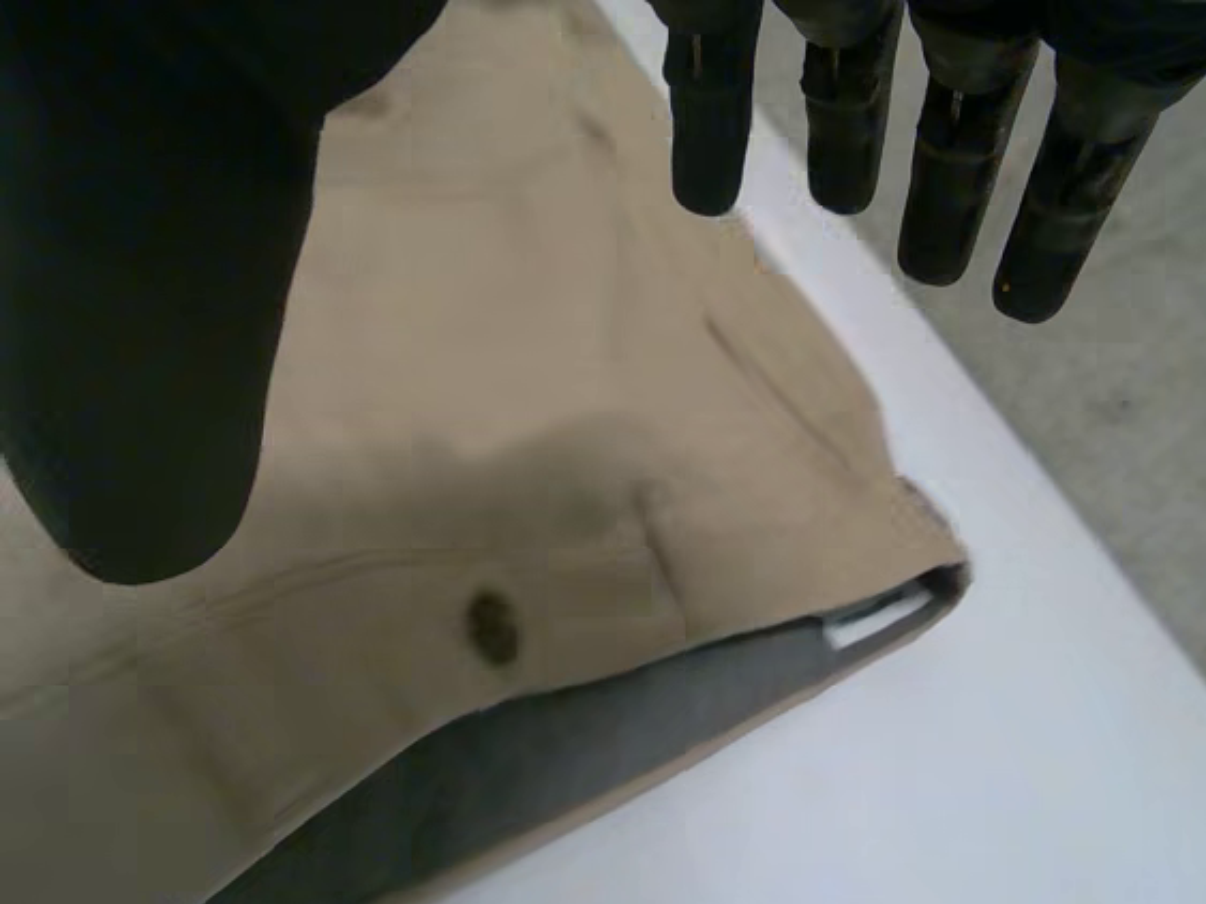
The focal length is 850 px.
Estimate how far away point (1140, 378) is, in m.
0.631
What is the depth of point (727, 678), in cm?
28.6
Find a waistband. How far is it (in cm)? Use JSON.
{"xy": [536, 731], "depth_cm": 22.7}
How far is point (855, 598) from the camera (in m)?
0.362
